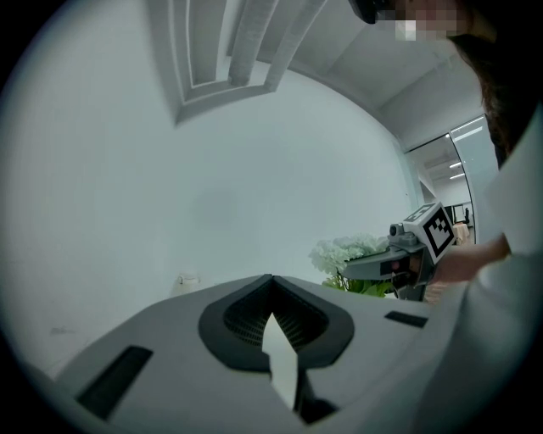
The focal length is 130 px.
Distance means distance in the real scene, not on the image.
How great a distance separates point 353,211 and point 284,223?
18.50 inches

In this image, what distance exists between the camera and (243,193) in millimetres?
504

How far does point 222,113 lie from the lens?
0.53 metres

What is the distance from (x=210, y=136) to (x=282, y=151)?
348 mm

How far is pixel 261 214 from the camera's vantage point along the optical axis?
0.52 m

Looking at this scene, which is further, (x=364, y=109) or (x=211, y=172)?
(x=364, y=109)

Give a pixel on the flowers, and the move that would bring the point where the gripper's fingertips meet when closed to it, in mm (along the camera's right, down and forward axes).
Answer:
(344, 254), offset (97, 4, 59)

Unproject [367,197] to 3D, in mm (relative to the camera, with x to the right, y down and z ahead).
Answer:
(677, -125, 779)

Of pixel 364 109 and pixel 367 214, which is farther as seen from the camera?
pixel 364 109

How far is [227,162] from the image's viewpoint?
1.646 feet

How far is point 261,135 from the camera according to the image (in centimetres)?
57.6

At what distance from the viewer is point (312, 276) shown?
541 mm

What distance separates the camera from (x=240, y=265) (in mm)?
456

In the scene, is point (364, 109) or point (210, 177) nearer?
point (210, 177)

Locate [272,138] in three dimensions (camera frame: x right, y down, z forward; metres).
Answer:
(0.004, -0.391, 0.593)

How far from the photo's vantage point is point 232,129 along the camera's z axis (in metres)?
0.53

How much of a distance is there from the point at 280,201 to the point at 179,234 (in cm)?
42.0

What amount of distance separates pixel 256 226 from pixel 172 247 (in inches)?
12.80
